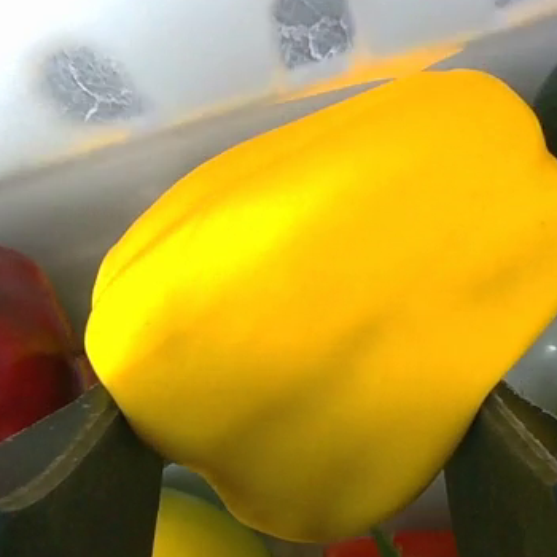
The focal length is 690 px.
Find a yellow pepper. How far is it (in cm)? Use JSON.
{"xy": [338, 280], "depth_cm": 9.8}
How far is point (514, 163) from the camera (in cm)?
10.7
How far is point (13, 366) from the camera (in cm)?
13.2
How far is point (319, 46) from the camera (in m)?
0.17
